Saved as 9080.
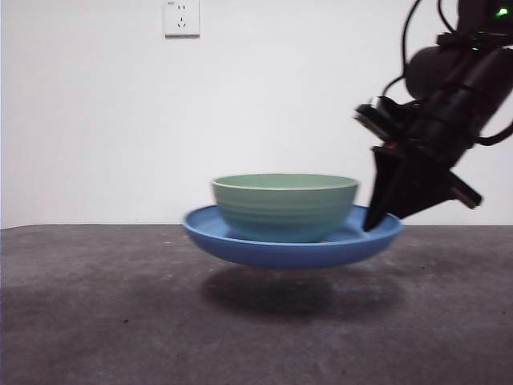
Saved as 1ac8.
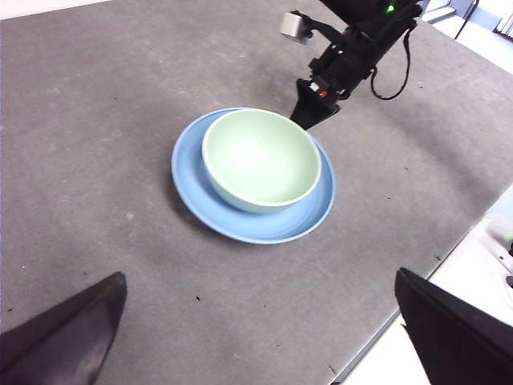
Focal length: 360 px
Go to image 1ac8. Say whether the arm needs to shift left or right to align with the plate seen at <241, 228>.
Left for the plate seen at <241, 228>.
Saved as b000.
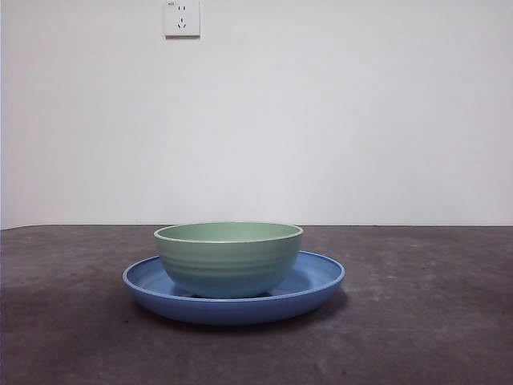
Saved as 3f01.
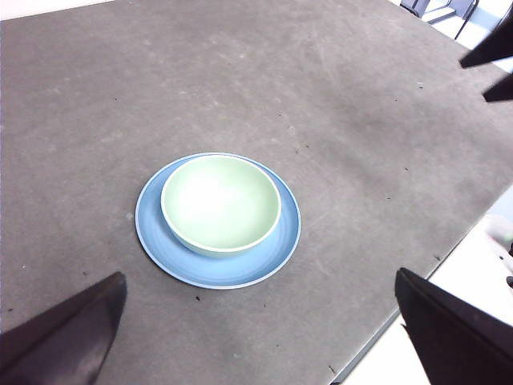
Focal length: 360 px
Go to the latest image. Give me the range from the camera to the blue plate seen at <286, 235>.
The depth is 46.0 centimetres.
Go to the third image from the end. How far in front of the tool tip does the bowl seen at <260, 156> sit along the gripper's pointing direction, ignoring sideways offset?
Approx. 38.3 centimetres.
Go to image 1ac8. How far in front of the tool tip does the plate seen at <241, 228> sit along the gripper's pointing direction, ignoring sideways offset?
29.0 centimetres along the approach axis.
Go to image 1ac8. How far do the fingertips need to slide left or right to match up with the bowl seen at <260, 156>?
Close to 0.3 centimetres left.
